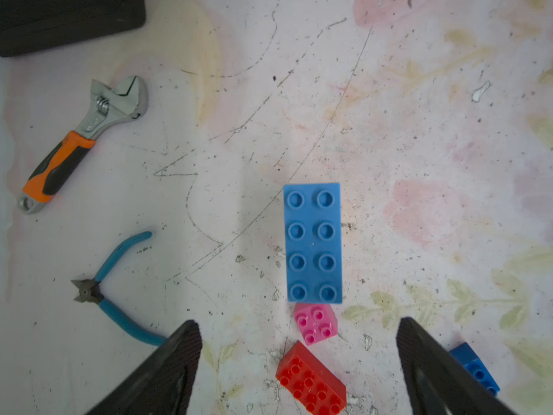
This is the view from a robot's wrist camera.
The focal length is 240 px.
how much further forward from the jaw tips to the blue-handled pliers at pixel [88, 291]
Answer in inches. The blue-handled pliers at pixel [88, 291]: 5.0 in.
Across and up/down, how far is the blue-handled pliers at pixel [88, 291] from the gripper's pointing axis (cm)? You'd move 23.4 cm to the left and 11.6 cm down.
